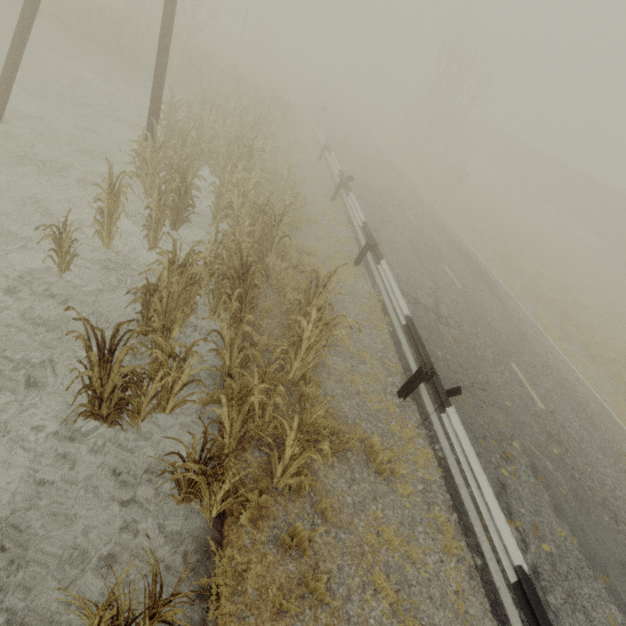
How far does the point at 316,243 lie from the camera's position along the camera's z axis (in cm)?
1140

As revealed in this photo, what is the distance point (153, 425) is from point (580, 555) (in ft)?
23.4

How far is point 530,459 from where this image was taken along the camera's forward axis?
744 centimetres

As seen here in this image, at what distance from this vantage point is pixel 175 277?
5297 mm

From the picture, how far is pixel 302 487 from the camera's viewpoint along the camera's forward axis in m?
4.88

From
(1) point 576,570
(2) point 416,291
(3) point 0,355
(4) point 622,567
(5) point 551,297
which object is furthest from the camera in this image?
(5) point 551,297

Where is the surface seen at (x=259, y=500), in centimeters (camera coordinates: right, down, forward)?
(-68, 239, 458)

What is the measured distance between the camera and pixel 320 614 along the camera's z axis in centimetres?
405

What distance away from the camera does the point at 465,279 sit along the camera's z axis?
14085 millimetres

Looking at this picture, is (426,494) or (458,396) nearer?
(426,494)

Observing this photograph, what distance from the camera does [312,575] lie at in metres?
4.31

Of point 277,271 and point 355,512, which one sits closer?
point 355,512

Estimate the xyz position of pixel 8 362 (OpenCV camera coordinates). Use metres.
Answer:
(-4.26, 0.69, 4.91)

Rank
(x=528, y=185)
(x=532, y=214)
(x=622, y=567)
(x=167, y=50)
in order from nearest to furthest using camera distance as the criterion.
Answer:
(x=622, y=567), (x=167, y=50), (x=532, y=214), (x=528, y=185)

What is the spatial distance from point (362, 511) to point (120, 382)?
3747 mm

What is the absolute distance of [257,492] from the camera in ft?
15.2

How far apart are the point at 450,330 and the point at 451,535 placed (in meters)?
5.78

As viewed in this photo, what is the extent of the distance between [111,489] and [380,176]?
20810mm

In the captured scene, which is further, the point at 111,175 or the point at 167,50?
the point at 167,50
